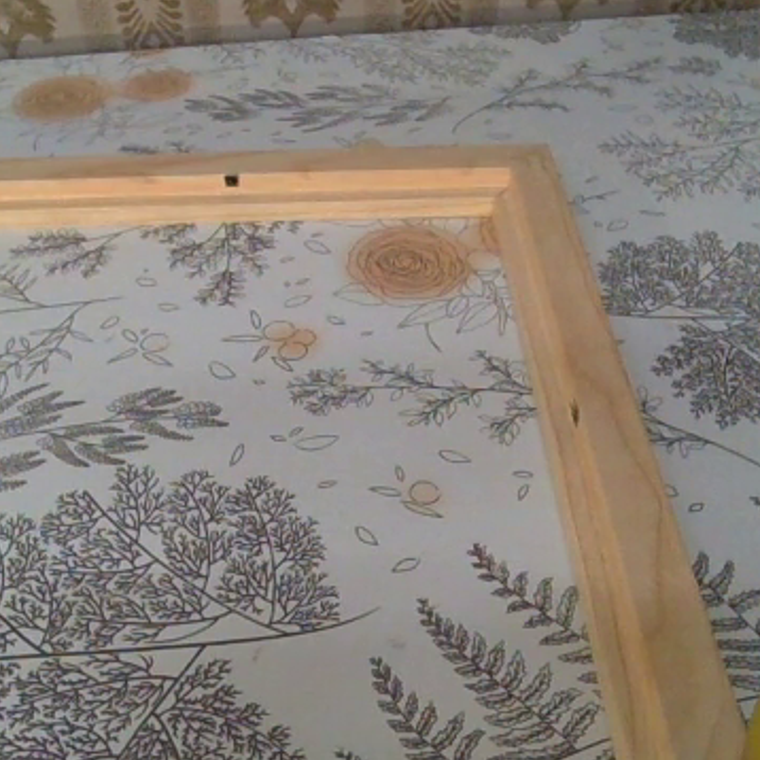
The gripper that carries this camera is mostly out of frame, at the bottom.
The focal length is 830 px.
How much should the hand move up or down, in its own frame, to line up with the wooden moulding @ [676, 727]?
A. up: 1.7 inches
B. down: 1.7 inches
B
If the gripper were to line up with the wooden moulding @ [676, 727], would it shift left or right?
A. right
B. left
A
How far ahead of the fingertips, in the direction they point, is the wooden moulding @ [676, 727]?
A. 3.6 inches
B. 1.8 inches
B
